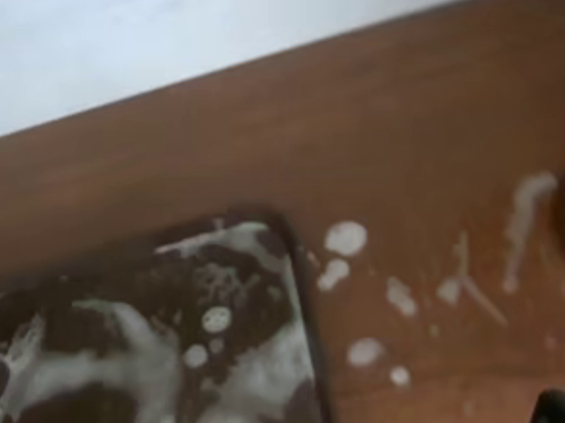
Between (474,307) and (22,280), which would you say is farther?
(22,280)

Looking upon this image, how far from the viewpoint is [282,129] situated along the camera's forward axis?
641 mm

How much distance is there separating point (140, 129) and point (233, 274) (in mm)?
243

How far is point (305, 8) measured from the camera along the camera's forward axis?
682mm

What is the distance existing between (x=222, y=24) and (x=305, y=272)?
1.015 ft

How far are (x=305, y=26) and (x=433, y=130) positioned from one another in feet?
0.672

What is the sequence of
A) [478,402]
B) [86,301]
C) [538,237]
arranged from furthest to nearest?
[86,301], [538,237], [478,402]

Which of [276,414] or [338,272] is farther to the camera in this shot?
[338,272]

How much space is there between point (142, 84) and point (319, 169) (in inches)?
10.34

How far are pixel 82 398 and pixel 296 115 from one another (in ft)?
1.110

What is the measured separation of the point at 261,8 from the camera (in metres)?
0.673

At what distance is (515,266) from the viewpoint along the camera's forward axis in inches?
19.30

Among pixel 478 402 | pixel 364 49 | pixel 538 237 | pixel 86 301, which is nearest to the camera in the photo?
pixel 478 402

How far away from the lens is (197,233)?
57.7 cm

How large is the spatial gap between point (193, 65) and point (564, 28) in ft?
1.263

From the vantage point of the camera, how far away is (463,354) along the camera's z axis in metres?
0.459

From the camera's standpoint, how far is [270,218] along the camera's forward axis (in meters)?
0.569

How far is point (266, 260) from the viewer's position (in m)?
0.542

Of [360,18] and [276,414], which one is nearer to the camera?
[276,414]

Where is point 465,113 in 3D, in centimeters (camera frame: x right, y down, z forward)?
(16.6, -9.1, 59.5)

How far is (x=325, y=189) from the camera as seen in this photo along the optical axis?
57.9 cm

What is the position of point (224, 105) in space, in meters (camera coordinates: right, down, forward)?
(-0.065, -0.116, 0.684)

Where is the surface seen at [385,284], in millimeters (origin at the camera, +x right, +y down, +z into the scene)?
(79, 57, 507)
